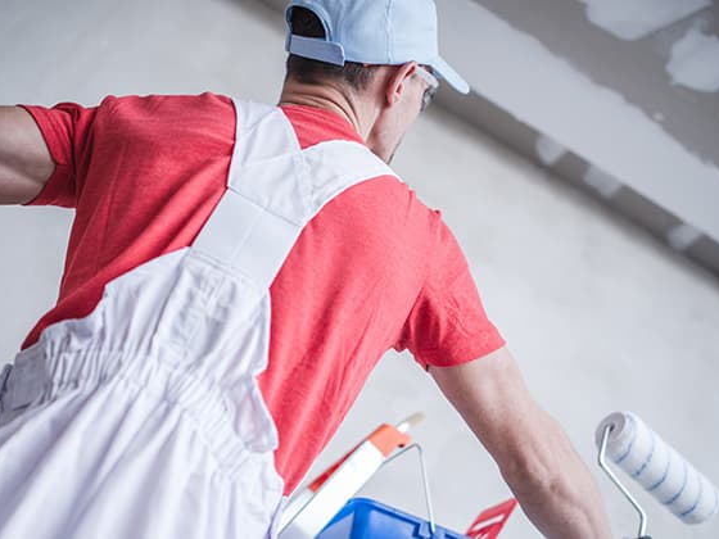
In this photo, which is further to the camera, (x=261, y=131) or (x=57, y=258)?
(x=57, y=258)

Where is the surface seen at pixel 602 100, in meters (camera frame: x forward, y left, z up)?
(2.19, -0.68, 0.47)

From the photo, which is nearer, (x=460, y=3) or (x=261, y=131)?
(x=261, y=131)

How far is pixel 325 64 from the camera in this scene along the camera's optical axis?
1.06 meters

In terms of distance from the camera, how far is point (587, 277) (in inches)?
89.1

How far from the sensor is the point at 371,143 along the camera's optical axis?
3.80 ft

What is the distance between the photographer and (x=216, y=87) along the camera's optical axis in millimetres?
2034

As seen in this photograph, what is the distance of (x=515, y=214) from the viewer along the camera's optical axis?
2.27 metres

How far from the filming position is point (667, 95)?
7.01ft

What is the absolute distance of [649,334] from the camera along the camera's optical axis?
7.34 ft

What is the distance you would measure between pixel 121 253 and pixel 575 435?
4.89ft

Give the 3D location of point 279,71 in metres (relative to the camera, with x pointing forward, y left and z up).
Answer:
(2.16, 0.23, 0.56)

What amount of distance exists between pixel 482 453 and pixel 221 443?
1213mm

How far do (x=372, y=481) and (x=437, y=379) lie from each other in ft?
2.54

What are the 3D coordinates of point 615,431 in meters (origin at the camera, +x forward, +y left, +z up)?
(1.04, -0.34, -0.21)

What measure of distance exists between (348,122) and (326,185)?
0.21 m

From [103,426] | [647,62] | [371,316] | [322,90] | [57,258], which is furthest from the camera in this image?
[647,62]

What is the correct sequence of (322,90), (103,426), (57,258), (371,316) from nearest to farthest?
1. (103,426)
2. (371,316)
3. (322,90)
4. (57,258)

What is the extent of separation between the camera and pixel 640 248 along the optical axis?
2.42 metres

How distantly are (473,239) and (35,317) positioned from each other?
117cm

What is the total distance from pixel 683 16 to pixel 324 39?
4.11 feet

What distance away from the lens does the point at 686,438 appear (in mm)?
2085

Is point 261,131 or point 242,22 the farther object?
point 242,22
